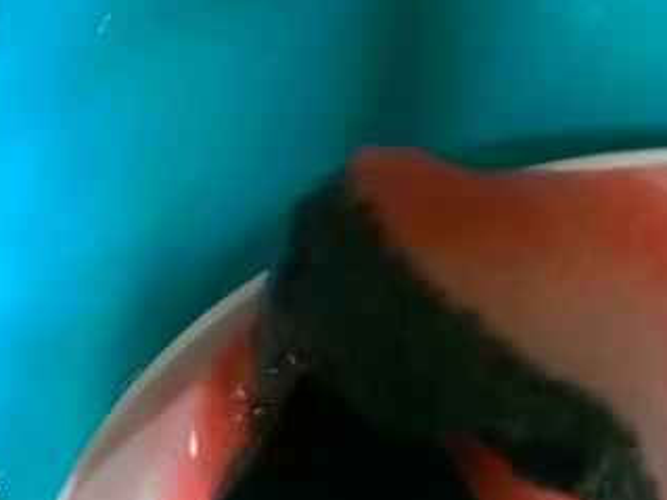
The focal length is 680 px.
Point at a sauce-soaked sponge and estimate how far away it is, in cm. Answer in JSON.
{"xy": [509, 304], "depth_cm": 8.4}
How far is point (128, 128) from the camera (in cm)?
10.0
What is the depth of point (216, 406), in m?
0.104
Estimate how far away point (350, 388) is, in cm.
8.0
